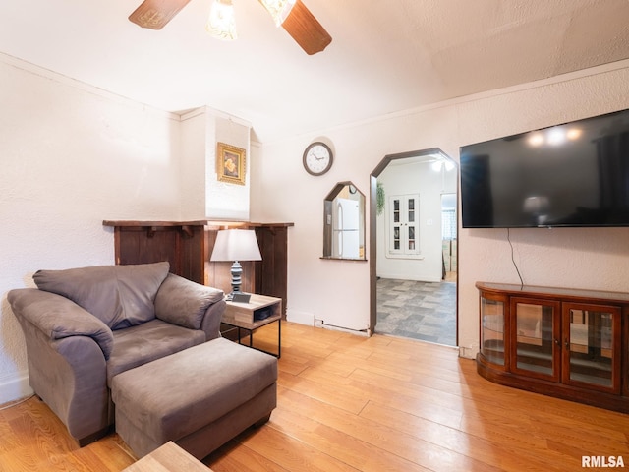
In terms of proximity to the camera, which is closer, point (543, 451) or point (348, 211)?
point (543, 451)

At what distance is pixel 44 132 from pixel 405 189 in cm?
612

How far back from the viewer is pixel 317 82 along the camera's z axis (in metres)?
2.40

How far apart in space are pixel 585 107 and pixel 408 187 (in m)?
4.36

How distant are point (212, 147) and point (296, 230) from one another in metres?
1.40

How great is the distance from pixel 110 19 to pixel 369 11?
1.53m

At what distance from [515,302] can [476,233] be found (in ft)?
2.35

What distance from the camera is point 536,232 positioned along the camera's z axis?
241 cm

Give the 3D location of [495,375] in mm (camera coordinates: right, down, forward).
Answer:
(1422, 1090, 2230)

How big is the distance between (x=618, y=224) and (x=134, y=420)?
3.07 m

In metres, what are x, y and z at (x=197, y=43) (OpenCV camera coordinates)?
(-0.79, -1.30, 1.92)

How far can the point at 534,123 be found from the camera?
241 centimetres

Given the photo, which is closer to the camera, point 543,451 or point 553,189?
point 543,451

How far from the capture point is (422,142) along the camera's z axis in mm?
2896

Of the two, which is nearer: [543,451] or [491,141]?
[543,451]

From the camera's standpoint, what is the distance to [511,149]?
2.27 metres

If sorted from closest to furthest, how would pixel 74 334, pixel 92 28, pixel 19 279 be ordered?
pixel 74 334 → pixel 92 28 → pixel 19 279

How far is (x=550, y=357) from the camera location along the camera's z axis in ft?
6.83

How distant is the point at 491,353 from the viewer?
7.61ft

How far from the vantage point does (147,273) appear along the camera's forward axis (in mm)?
2418

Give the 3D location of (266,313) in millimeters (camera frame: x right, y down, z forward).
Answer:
(-437, 708, 2611)

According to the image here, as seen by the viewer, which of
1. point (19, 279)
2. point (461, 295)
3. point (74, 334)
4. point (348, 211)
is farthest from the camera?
point (348, 211)

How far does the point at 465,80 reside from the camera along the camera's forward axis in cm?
237
